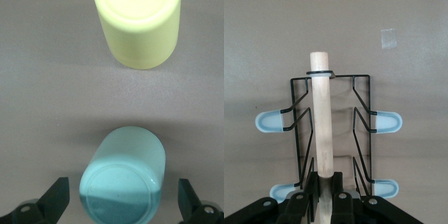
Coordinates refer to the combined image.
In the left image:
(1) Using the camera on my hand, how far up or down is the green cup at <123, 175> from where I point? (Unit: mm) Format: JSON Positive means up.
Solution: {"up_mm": 26}
